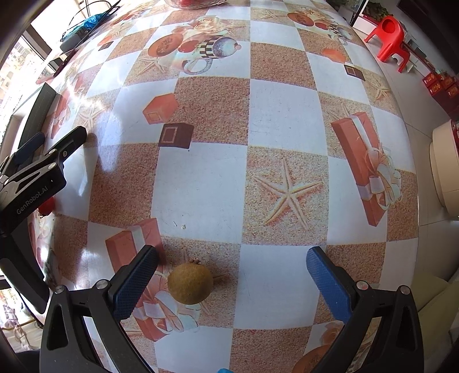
does the camera sit more than 40 millimetres from the small round brown fruit seen at 190,283
Yes.
For the log: distance between the point at 338,104 and the small round brown fruit seen at 190,283? Tell me briefly.
About 210 millimetres, straight-line.
Farther one, the point at 337,66 or the point at 296,235? Answer in a sentence.
The point at 337,66 is further.
I want to know how far the patterned tablecloth seen at 201,184 is from the camera. Tell me briefly.
Estimated at 134 millimetres.
Along the viewing direction, how far away is the point at 113,82? Tell me briefly.
150 millimetres or so.
Tell me the distance from the viewpoint to the point at 324,119. Answer in a sentence.
Its depth is about 141 millimetres.
For this image, is the camera closer to the point at 338,104 or not, when compared with the point at 301,300?
No.
How far away does the point at 126,215 sit from the point where this was shot? Tell me briefly.
About 131 millimetres.
